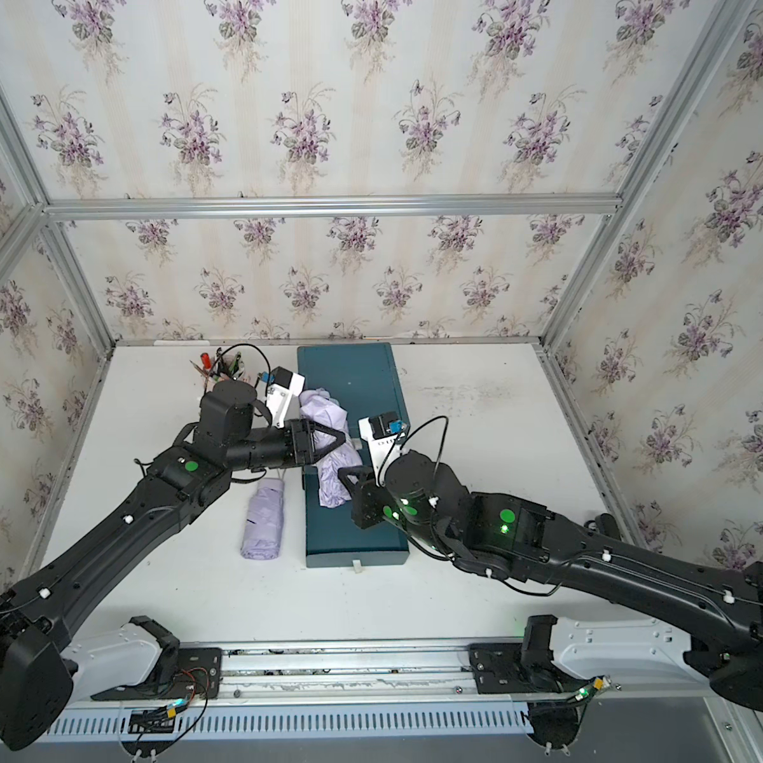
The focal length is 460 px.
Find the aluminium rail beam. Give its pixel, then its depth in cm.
(392, 673), 76.1 cm
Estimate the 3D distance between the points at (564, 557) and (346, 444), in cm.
32.3
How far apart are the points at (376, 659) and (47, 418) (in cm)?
81.4
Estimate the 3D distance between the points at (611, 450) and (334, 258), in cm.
77.1
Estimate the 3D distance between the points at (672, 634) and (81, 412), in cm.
117.1
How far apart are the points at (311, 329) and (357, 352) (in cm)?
36.6
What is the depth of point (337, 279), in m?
1.135
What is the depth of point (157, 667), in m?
0.631
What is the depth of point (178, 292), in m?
1.157
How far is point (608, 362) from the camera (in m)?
1.069
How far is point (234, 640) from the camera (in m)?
0.782
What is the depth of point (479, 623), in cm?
82.3
